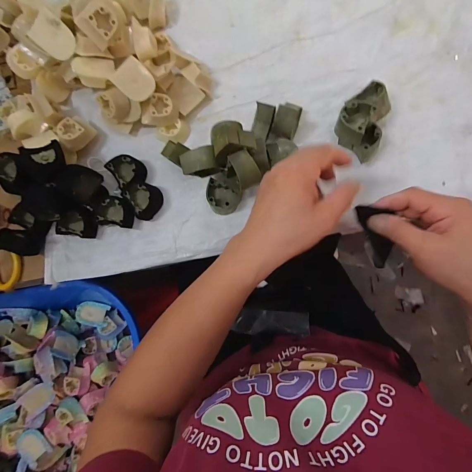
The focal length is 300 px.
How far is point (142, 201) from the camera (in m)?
0.414
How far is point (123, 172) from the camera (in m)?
0.420
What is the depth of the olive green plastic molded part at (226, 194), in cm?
41.2
